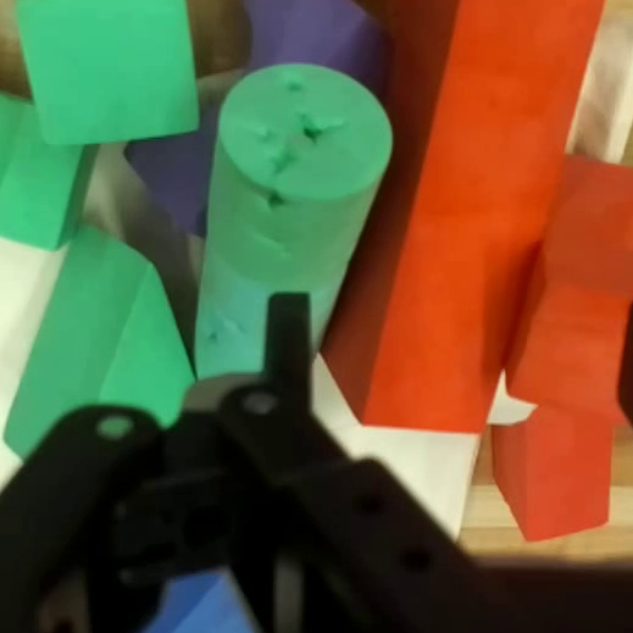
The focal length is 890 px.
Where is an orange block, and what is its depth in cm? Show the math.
Pixel: (553, 450)
Endpoints: (494, 473), (611, 473)
Span in the image = 611 - 494 = 117 px
Actual span: about 4.8 cm
Distance = focal length * actual span / span in the image = 890 * 4.8 / 117 = 36.5 cm
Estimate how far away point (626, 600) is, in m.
0.09
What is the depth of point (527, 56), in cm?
21.1
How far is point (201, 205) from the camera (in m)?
0.24
